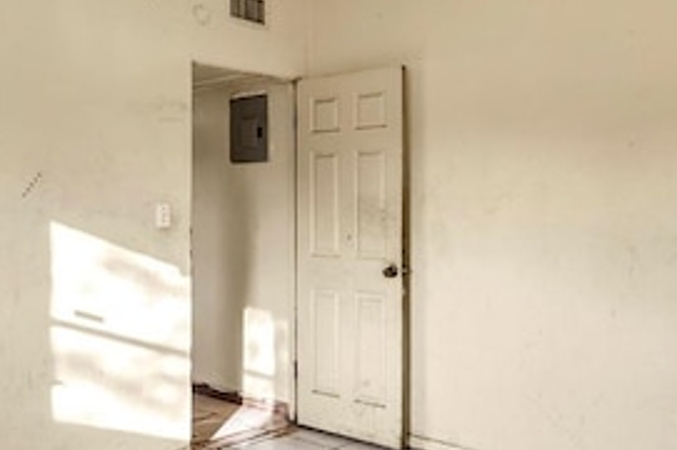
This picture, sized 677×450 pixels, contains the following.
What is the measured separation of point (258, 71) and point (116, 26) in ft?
3.03

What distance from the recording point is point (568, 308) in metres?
3.51

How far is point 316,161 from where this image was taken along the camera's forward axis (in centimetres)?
451

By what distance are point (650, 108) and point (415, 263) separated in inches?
59.9

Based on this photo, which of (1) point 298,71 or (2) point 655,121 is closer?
(2) point 655,121

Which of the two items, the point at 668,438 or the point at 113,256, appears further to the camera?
the point at 113,256

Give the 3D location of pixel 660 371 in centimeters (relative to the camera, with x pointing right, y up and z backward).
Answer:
(143, -64, -322)

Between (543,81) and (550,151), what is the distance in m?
0.35

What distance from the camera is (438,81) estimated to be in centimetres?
400

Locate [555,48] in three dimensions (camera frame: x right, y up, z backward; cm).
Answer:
(106, 86, -352)

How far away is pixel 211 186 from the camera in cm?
543

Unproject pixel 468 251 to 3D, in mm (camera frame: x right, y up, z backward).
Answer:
(697, -135, -3902)

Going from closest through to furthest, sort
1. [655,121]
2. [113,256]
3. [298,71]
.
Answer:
[655,121] < [113,256] < [298,71]

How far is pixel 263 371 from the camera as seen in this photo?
5.04 metres

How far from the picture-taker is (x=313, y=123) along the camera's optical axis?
4500 millimetres

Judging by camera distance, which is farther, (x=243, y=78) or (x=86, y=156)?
(x=243, y=78)

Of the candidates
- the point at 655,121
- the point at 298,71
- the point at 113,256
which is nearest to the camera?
the point at 655,121

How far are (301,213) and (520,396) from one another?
172 centimetres

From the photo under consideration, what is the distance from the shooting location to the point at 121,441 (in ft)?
12.5

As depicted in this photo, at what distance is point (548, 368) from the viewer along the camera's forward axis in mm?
3598

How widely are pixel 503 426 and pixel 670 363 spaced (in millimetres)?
952

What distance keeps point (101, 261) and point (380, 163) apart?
1555 millimetres

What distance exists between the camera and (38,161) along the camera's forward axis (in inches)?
138
